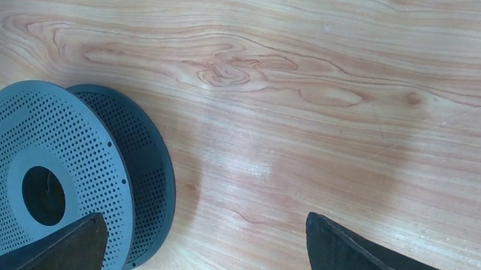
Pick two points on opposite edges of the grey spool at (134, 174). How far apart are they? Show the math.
Real size ≈ 16.4 cm
Edges: (107, 87), (158, 249)
Size in the image = √((158 − 107)² + (249 − 87)²) = 170 px
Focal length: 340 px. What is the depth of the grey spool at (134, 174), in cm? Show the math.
Depth = focal length × real size / size in the image = 340 × 16.4 / 170 = 32.8 cm
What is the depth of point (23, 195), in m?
0.311
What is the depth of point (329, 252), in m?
0.120
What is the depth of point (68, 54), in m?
0.338
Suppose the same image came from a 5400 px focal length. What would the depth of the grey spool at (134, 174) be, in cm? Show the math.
Depth = focal length × real size / size in the image = 5400 × 16.4 / 170 = 520.9 cm
